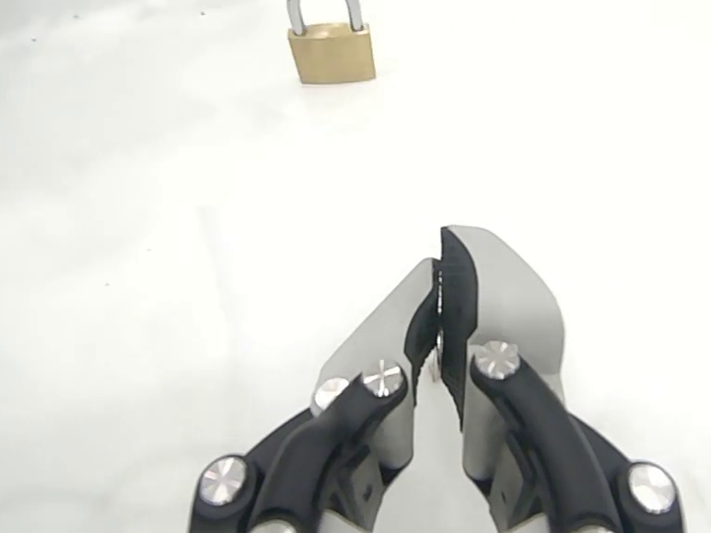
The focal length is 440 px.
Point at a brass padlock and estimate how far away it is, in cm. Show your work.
Position in the image: (329, 51)
Endpoints: (288, 31), (363, 21)
Span in pixels = √((363 − 288)² + (31 − 21)²) = 76 px
True span ≈ 4.0 cm
Distance = focal length × true span / span in pixels = 440 × 4.0 / 76 = 23.2 cm
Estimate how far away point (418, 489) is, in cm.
15.8
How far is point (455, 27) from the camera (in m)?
0.278
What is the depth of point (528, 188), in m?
0.221
